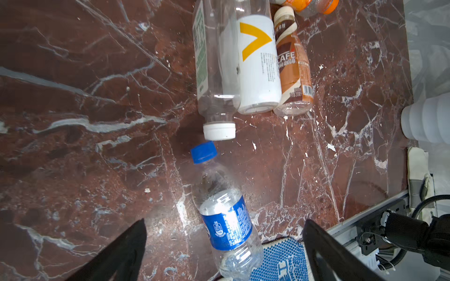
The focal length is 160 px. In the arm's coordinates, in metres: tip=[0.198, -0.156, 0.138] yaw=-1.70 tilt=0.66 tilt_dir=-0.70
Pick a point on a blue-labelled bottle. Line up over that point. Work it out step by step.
Blue-labelled bottle: pixel (226, 223)
Spot straight below the gripper: (188, 191)
Error right in the picture ≈ 0.034 m
Error up in the picture ≈ -0.029 m
Picture right, in the arm's axes = (cos(yaw), sin(yaw)) = (cos(-1.70), sin(-1.70)) = (-0.129, -0.992)
Picture up, in the arm's axes = (-sin(yaw), cos(yaw)) = (0.992, -0.129)
Move = error right * picture right + error up * picture up = 0.034 * (-0.129, -0.992) + (-0.029) * (0.992, -0.129) = (-0.033, -0.030) m
Goal = tip + move = (0.198, -0.156) + (-0.033, -0.030) = (0.165, -0.186) m
Length of the move = sqrt((-0.033)^2 + (-0.030)^2) = 0.045 m
Already lined up (within 0.02 m)? 0.045 >= 0.02, so no
